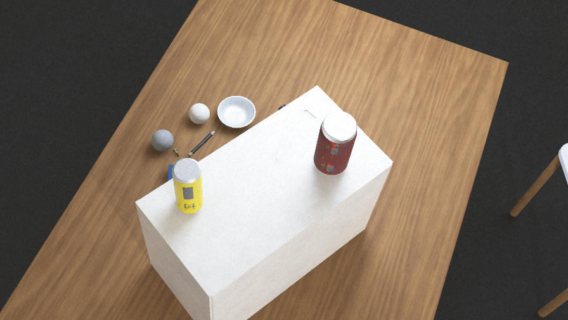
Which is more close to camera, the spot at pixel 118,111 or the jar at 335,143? the jar at 335,143
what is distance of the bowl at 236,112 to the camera around 186 cm
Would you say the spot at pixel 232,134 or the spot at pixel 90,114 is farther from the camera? the spot at pixel 90,114
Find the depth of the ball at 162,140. around 174 cm
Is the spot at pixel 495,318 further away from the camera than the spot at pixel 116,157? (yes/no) yes
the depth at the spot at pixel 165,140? around 174 cm
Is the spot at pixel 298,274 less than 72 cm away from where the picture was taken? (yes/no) no
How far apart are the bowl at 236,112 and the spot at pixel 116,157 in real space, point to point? around 34 cm
